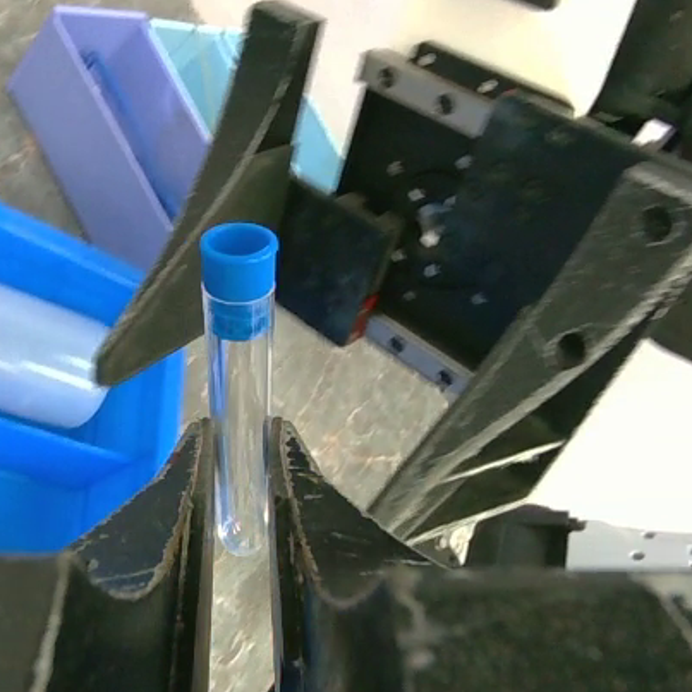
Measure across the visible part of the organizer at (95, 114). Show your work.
Physical size ≈ 14.0 cm
Edge pixels: (74, 209), (145, 14)
Size in pixels = √((145 - 74)² + (209 - 14)²) = 208 px
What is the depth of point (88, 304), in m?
0.351
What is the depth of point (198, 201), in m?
0.201
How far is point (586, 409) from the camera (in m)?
0.177
